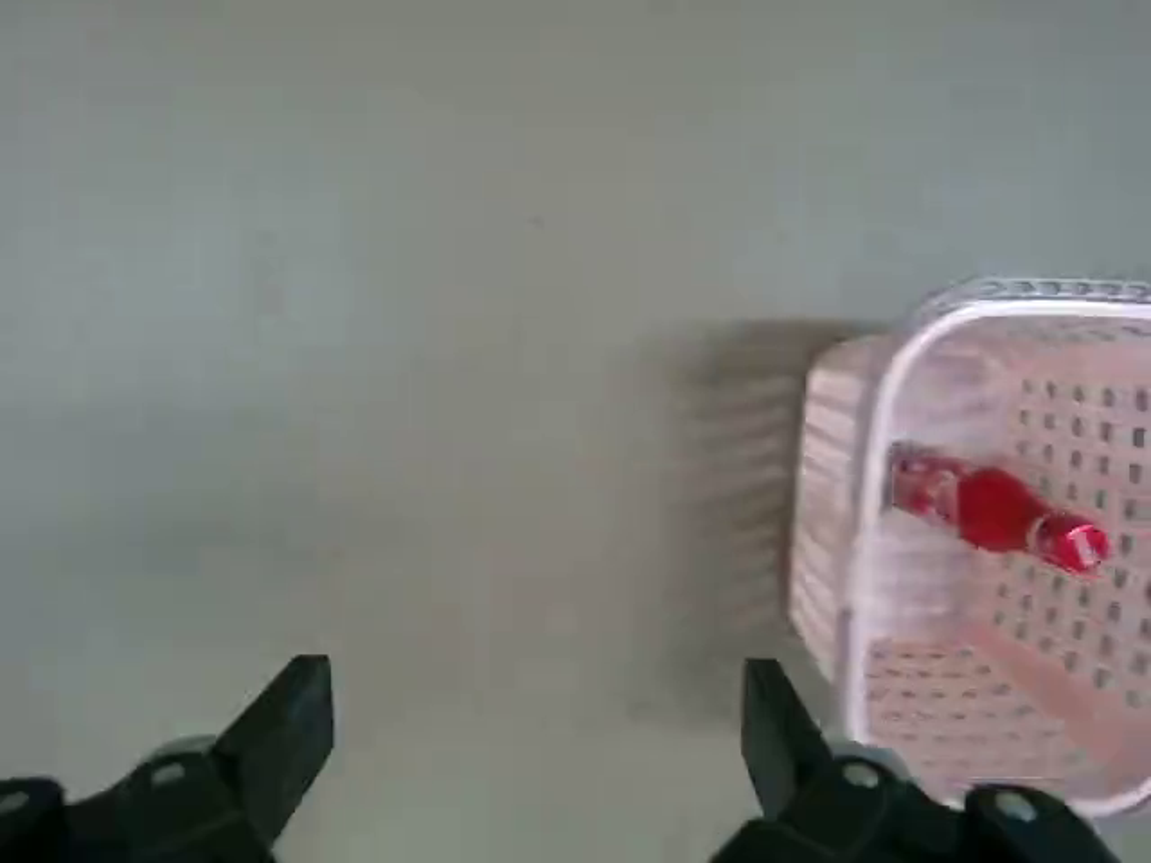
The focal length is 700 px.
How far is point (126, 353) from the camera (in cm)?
49.9
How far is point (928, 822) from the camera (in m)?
0.09
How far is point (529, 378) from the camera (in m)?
0.51
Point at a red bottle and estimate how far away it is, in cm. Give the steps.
Position in the image: (984, 504)
Opposite edges: (978, 547), (1012, 477)
Span in pixels = √((1012 − 978)² + (547 − 477)²) = 78 px
True span ≈ 4.4 cm
Distance = focal length × true span / span in pixels = 700 × 4.4 / 78 = 39.5 cm
